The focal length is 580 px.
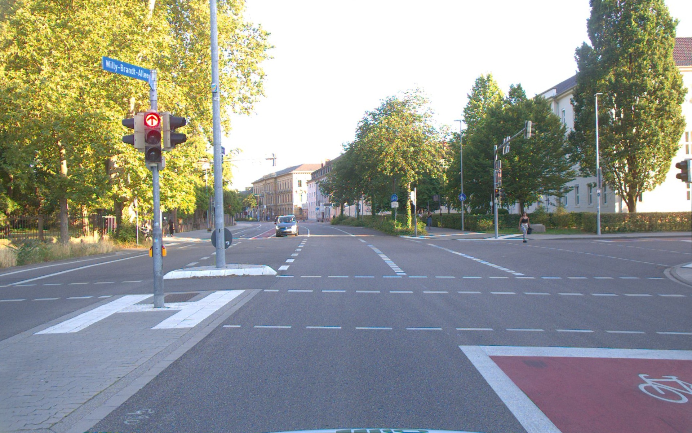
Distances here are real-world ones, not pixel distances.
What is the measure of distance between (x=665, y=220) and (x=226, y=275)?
3265 centimetres

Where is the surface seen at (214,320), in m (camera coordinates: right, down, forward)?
(-2.00, 1.50, 8.53)

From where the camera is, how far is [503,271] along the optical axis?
16.3m

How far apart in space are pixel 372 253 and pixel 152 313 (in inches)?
592

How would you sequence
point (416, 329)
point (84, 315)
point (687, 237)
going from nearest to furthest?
point (416, 329), point (84, 315), point (687, 237)

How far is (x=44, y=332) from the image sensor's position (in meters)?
8.19

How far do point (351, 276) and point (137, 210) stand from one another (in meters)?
25.0

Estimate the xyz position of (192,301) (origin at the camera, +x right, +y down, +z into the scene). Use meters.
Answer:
(-2.92, 1.54, 10.67)

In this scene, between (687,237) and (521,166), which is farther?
(521,166)

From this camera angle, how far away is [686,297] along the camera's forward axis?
37.7 ft

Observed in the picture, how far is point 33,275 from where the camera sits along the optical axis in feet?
58.9

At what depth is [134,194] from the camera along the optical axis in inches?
1444

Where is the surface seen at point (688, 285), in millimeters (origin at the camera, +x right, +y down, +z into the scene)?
(7753, 1592, 13405)

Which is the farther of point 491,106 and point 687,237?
point 491,106

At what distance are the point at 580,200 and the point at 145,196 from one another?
43.0 m

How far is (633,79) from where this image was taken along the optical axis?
3912cm

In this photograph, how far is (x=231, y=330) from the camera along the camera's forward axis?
774cm

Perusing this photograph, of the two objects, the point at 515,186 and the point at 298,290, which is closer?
the point at 298,290

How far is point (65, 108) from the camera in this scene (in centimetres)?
2452

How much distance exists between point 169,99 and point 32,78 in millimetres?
12537

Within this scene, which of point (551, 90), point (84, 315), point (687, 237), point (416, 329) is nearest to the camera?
point (416, 329)

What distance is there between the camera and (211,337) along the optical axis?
7361 millimetres

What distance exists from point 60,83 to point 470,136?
107ft
